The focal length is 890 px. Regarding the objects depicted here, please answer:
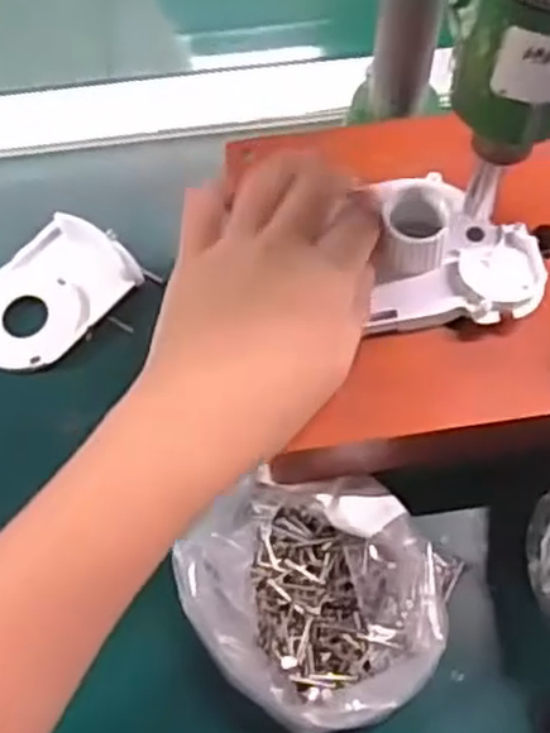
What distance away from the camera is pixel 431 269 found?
1.152ft

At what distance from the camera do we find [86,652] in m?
0.30

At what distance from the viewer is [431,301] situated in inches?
13.83

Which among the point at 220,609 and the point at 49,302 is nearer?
the point at 220,609

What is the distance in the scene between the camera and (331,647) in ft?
1.19

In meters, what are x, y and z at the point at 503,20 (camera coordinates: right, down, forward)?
(0.062, -0.094, 0.239)

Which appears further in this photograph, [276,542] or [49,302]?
[49,302]

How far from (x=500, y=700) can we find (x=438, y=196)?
0.21m

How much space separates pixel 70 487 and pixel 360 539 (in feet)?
0.43

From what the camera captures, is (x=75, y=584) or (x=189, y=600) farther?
(x=189, y=600)

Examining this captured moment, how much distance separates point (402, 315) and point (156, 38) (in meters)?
0.26

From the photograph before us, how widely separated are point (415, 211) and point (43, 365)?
19.3cm

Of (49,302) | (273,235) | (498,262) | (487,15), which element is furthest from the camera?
(49,302)

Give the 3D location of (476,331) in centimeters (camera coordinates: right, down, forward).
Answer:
(8.1, -1.4, 35.2)

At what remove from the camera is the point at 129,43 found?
0.51 meters

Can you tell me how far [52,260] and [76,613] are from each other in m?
0.21

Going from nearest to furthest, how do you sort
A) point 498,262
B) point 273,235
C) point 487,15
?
point 487,15 → point 273,235 → point 498,262

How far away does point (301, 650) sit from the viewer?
1.191ft

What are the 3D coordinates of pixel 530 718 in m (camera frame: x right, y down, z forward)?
(0.105, 0.144, 0.361)

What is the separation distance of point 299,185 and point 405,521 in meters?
0.15

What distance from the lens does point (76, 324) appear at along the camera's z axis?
0.43 metres

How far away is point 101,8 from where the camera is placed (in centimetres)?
52.7

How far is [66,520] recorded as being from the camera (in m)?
0.30
